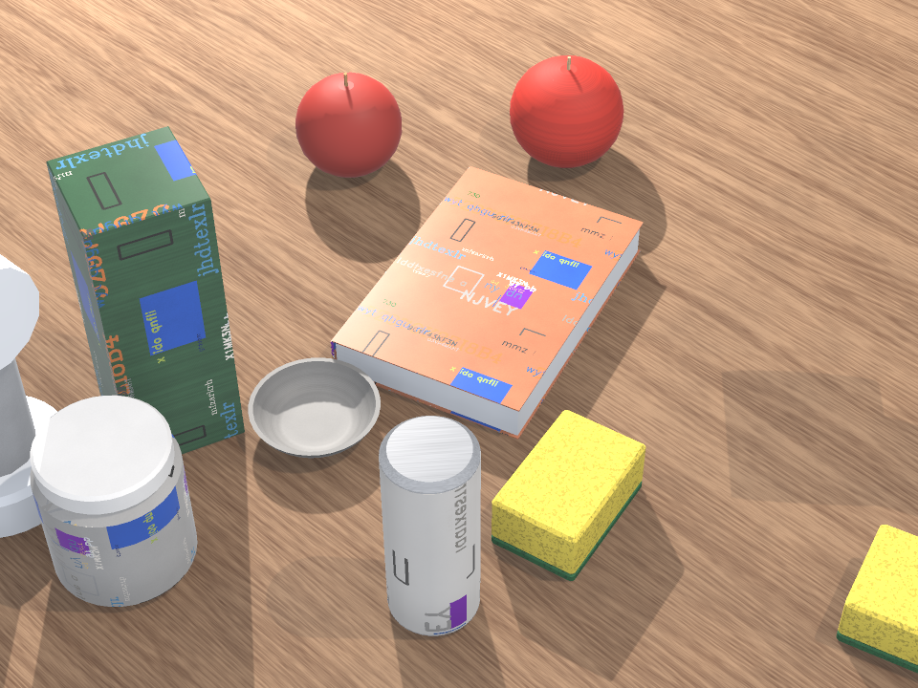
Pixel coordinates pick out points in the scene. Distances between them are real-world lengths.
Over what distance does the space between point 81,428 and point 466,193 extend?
0.360 m

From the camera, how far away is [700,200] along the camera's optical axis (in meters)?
1.213

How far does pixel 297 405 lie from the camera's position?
1.070 m

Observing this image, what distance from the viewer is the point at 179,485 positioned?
3.065 ft

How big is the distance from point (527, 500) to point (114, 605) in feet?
0.796

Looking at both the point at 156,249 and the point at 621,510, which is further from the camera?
the point at 621,510

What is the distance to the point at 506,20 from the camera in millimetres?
1370

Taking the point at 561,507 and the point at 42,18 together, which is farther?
the point at 42,18

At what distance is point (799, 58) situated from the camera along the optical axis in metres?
1.331

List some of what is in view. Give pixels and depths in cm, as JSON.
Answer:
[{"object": "can", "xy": [431, 524], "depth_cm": 87.5}, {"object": "jar", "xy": [113, 501], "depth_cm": 90.0}]

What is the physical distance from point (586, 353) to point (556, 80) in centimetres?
21.0

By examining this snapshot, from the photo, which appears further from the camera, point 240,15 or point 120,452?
point 240,15

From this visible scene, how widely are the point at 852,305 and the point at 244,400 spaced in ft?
1.350

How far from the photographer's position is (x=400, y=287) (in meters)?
1.112

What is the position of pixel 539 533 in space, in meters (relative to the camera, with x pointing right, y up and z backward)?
(0.046, -0.108, -0.963)

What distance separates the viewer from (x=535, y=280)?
3.661ft

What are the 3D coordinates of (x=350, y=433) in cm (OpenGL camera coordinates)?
(-6.8, -5.6, -105.2)

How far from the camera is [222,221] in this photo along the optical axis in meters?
1.200
